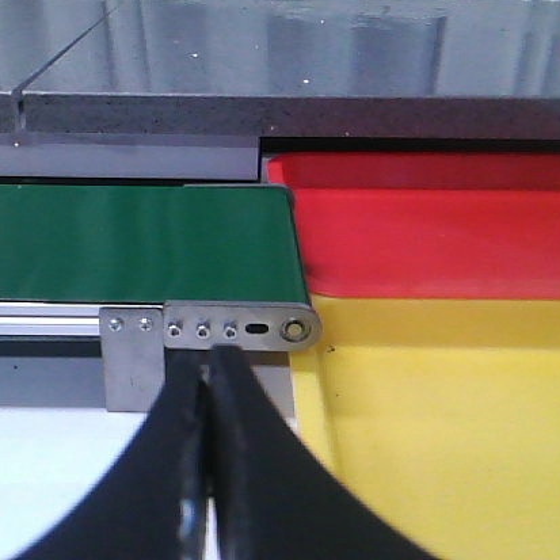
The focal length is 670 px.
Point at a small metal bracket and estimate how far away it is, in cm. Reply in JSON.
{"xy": [132, 330], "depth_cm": 34.6}
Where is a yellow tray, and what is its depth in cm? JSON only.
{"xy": [479, 421], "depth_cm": 35.8}
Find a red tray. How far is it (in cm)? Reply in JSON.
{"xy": [391, 224], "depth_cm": 56.6}
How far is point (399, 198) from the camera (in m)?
0.613
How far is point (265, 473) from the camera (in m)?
0.075
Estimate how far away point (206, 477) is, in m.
0.086
